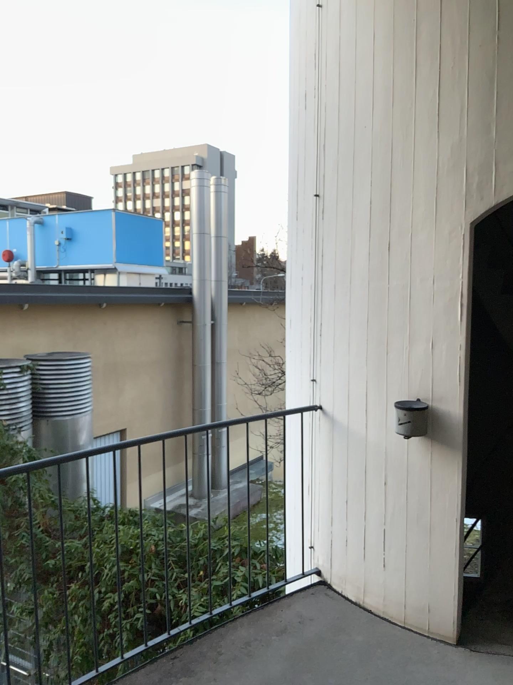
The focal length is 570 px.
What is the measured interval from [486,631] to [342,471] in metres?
1.05

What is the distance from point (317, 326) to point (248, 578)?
1428 millimetres

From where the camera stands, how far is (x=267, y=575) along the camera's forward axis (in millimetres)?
3090

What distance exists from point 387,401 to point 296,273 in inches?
43.1

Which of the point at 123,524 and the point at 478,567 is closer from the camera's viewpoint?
the point at 123,524

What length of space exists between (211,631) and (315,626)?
20.4 inches

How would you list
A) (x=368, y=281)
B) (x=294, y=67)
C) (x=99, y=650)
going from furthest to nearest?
(x=294, y=67), (x=368, y=281), (x=99, y=650)

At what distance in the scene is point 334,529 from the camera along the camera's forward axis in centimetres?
319

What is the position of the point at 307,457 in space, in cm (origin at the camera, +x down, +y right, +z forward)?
(73, 31, 339)

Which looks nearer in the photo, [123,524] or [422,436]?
[123,524]

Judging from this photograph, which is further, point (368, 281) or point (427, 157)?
point (368, 281)

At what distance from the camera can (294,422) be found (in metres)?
3.53

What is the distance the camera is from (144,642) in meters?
2.61

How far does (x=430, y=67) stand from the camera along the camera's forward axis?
2.65 meters

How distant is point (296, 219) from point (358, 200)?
25.8 inches

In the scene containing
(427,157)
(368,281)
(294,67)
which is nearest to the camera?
(427,157)

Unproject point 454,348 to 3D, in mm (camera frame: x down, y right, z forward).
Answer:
(60, 925, 2660)

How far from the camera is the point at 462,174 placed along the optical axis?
8.50ft

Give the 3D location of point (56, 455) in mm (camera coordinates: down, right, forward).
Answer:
(476, -793, 2273)

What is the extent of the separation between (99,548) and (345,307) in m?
1.69

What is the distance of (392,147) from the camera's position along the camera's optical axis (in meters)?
2.79

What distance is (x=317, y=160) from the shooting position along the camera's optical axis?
10.8ft

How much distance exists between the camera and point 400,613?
2.87m
